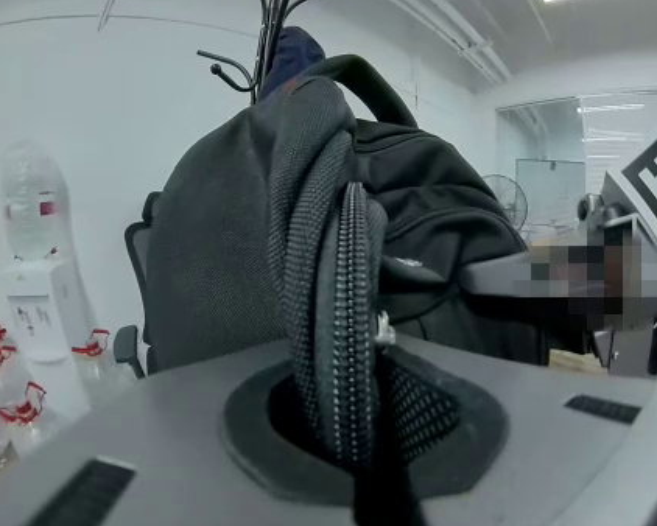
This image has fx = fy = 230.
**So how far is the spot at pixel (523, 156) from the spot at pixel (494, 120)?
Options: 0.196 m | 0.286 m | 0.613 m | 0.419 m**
0.613 m

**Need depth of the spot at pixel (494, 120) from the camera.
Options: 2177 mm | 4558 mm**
2177 mm

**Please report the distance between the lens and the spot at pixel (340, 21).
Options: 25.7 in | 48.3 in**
48.3 in

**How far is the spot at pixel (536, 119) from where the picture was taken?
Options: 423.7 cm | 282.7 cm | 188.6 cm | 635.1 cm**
188.6 cm

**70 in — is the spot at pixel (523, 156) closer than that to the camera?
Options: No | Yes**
No

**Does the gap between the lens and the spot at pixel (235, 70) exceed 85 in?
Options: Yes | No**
No

